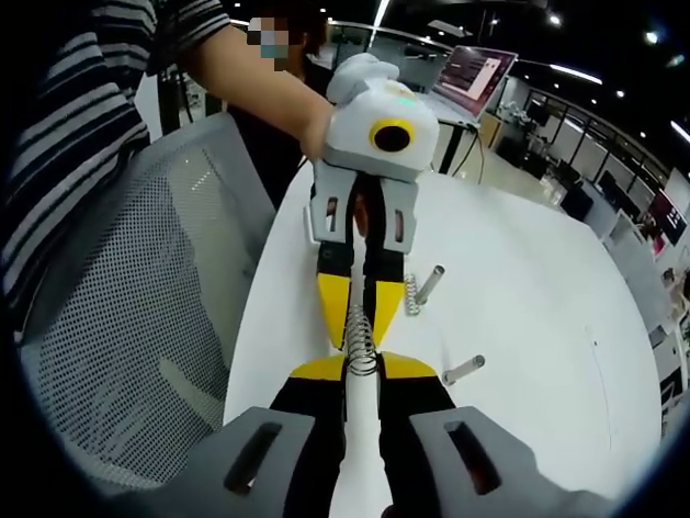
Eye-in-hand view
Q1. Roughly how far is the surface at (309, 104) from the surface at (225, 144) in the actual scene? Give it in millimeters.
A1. 126 millimeters

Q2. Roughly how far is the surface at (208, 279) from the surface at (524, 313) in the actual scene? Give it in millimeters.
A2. 423 millimeters

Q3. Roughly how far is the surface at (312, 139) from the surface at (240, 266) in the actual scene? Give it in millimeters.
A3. 173 millimeters

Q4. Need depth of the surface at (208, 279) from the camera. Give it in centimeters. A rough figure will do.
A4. 22 centimeters

